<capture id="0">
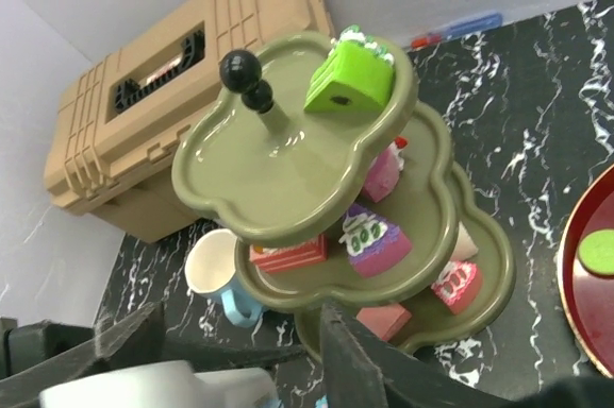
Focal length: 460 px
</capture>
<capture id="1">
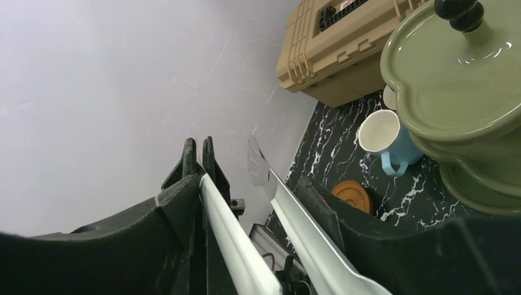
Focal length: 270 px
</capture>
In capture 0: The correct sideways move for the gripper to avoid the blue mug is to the right.
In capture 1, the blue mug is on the right.
